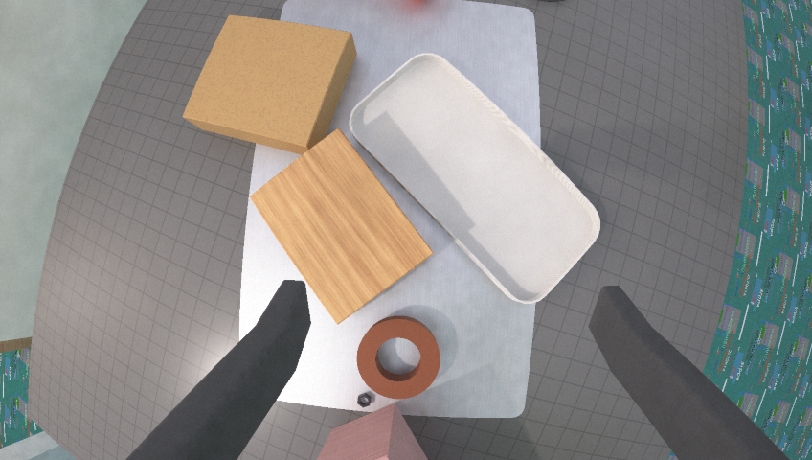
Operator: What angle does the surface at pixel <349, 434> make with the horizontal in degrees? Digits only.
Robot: 90
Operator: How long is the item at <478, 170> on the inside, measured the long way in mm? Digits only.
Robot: 197
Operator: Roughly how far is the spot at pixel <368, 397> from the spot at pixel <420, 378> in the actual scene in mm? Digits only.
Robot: 46
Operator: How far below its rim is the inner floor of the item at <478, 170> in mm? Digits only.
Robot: 12
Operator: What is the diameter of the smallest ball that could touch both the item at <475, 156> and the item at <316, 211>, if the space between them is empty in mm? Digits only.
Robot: 7
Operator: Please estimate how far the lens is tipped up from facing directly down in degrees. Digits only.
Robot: 5
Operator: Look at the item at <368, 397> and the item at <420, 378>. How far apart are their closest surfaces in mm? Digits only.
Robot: 11
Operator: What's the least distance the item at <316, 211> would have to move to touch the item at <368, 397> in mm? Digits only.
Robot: 60
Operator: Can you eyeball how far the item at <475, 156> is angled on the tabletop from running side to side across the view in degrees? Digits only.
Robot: 46
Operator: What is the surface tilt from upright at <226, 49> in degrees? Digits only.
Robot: 90
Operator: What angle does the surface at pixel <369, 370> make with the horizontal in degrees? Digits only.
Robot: 0
